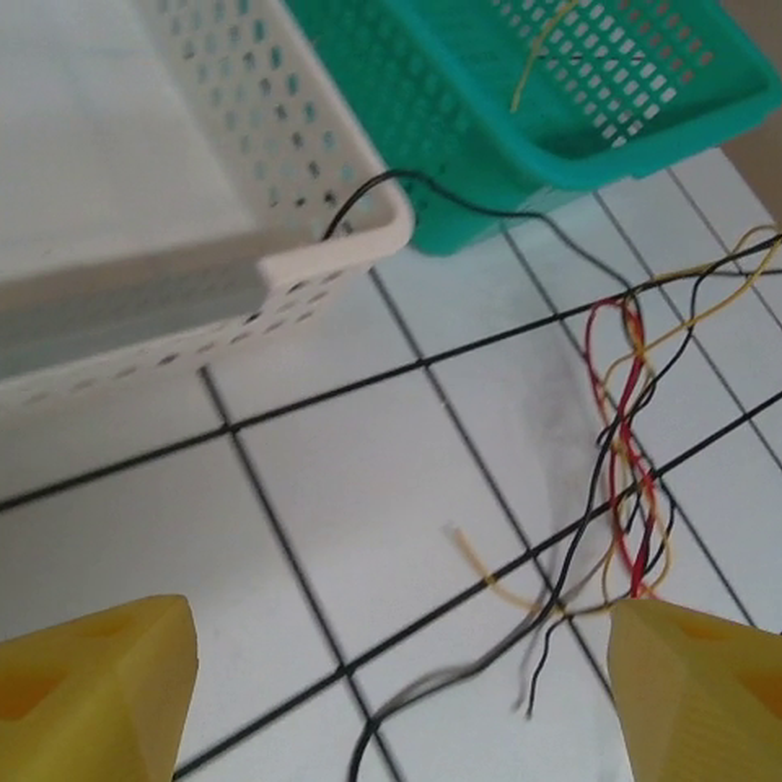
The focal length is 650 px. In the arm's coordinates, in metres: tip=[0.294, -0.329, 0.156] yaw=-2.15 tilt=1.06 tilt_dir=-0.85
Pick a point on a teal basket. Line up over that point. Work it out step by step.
Teal basket: pixel (641, 85)
Going straight down, the gripper lands at: (207, 707)
Offset right in the picture ≈ 0.211 m
Offset up in the picture ≈ 0.368 m
Picture right, in the arm's axes = (cos(yaw), sin(yaw)) = (cos(-2.15), sin(-2.15)) = (-0.547, -0.837)
Picture up, in the arm's axes = (-sin(yaw), cos(yaw)) = (0.837, -0.547)
Move = offset right × picture right + offset up × picture up = 0.211 × (-0.547, -0.837) + 0.368 × (0.837, -0.547) = (0.193, -0.378) m
Goal = tip + move = (0.294, -0.329) + (0.193, -0.378) = (0.487, -0.707) m
Length of the move = √(0.193² + (-0.378)²) = 0.424 m
Lined up to begin with (within 0.02 m)? 0.424 ≥ 0.02, so no
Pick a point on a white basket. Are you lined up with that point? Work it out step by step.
White basket: pixel (108, 196)
Going straight down, the gripper lands at: (207, 707)
Offset right in the picture ≈ -0.072 m
Offset up in the picture ≈ 0.193 m
Picture right, in the arm's axes = (cos(yaw), sin(yaw)) = (cos(-2.15), sin(-2.15)) = (-0.547, -0.837)
Picture up, in the arm's axes = (-sin(yaw), cos(yaw)) = (0.837, -0.547)
Move = offset right × picture right + offset up × picture up = -0.072 × (-0.547, -0.837) + 0.193 × (0.837, -0.547) = (0.201, -0.045) m
Goal = tip + move = (0.294, -0.329) + (0.201, -0.045) = (0.495, -0.374) m
Length of the move = √(0.201² + (-0.045)²) = 0.206 m
Lined up (within 0.02 m)? 0.206 ≥ 0.02, so no
